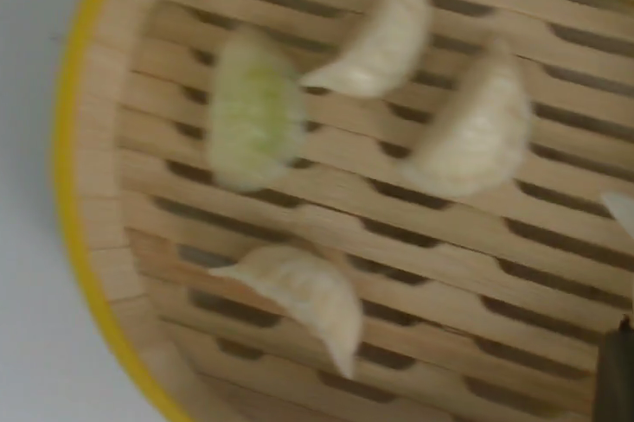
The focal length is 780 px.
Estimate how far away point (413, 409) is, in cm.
27.3
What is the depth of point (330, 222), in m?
0.278
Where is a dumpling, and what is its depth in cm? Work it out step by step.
Position in the image: (464, 159)
Edge pixels: (437, 194), (521, 80)
Size in pixels = √((521 − 437)² + (194 − 80)²) = 142 px
Actual size ≈ 4.8 cm
Distance = focal length × actual size ÷ size in pixels = 780 × 4.8 ÷ 142 = 26.4 cm
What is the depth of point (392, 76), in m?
0.267
